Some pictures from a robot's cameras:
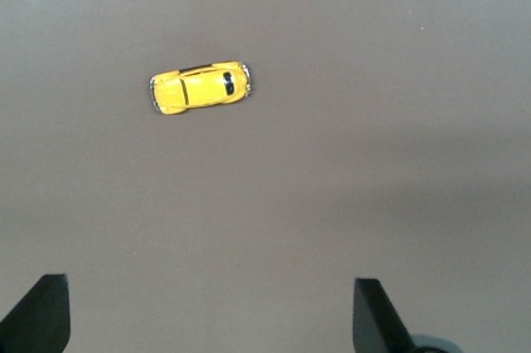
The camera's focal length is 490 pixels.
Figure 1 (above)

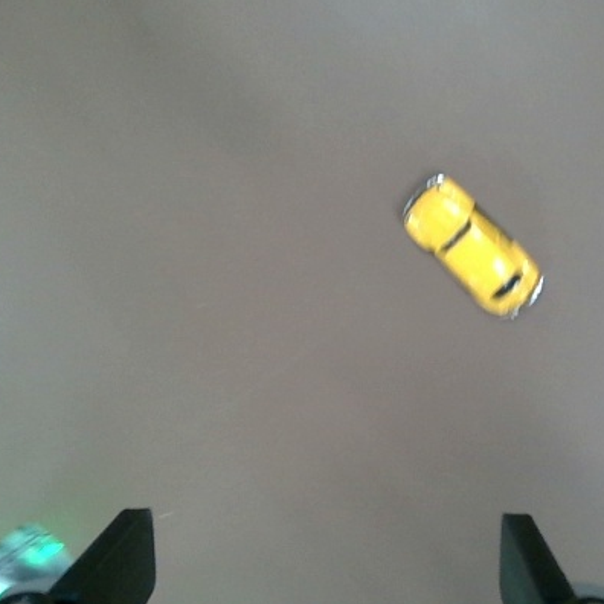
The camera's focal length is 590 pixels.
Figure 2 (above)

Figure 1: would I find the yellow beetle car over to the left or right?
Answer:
Left.
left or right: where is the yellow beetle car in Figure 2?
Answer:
Right.
